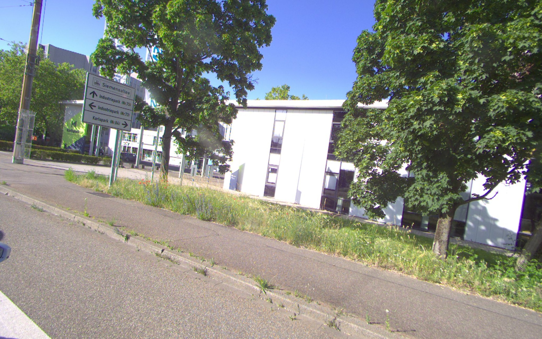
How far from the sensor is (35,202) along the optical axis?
23.7ft

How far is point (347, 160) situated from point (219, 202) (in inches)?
168

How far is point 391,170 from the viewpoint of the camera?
9.59 m

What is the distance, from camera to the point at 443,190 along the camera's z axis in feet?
24.4

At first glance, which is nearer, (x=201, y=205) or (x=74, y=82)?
(x=201, y=205)

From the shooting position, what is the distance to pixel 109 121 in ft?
36.2

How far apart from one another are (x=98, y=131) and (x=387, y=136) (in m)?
45.9

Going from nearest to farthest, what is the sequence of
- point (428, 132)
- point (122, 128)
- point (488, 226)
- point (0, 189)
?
point (428, 132), point (0, 189), point (122, 128), point (488, 226)

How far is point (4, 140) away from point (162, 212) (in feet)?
146

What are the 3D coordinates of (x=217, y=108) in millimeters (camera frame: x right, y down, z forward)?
(-2455, -2984, 12556)

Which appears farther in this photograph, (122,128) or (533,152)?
(122,128)

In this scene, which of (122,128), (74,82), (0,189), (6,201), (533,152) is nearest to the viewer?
(533,152)

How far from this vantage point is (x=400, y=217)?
19.1 m

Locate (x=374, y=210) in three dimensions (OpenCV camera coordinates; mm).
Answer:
(3591, 1114, 9749)

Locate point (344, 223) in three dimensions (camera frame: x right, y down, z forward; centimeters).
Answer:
(419, 262, 1622)

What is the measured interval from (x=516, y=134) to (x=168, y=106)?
13.8m

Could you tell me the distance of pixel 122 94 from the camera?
1130cm

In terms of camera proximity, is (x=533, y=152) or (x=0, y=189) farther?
(x=0, y=189)

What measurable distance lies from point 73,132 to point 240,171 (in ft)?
116

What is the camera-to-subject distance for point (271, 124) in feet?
81.9

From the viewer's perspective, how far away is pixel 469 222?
56.1 ft

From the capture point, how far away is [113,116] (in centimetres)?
1111

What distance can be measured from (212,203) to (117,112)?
20.1 feet
